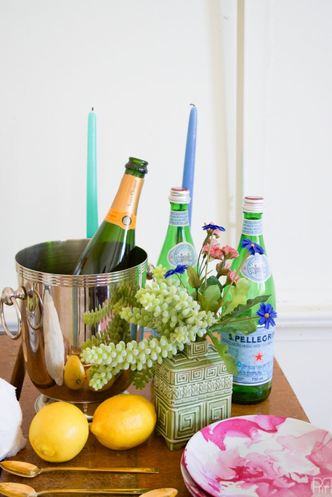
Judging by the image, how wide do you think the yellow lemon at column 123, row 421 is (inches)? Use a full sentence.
The yellow lemon at column 123, row 421 is roughly 2.6 inches across.
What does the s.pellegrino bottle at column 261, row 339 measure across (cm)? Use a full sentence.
A gripper closing on the s.pellegrino bottle at column 261, row 339 needs an opening of about 8.1 centimeters.
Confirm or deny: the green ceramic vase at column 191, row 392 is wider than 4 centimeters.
Yes
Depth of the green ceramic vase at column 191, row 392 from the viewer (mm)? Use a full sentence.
The range from the camera to the green ceramic vase at column 191, row 392 is 909 millimeters.
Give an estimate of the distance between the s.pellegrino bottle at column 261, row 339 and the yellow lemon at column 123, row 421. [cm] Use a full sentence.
Taking depth into account, the s.pellegrino bottle at column 261, row 339 and the yellow lemon at column 123, row 421 are 22.8 centimeters apart.
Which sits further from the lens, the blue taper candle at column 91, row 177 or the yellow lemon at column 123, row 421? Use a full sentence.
Looking at the yellow lemon at column 123, row 421 and the blue taper candle at column 91, row 177, the one further back is the blue taper candle.
